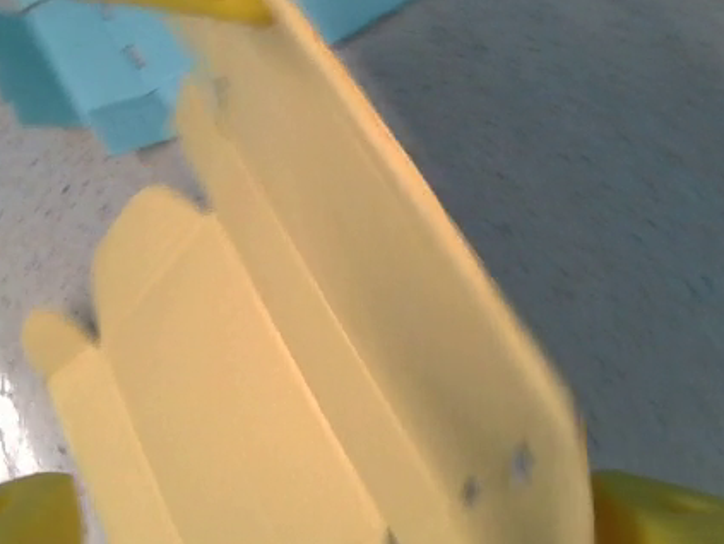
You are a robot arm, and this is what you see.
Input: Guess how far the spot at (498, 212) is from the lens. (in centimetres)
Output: 34.9
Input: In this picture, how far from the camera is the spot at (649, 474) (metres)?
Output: 0.308
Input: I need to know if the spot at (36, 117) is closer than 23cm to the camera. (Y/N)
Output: N
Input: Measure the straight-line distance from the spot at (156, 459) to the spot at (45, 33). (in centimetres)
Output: 27.0
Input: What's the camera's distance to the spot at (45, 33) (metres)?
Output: 0.396
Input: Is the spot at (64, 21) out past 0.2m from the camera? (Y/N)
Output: Y
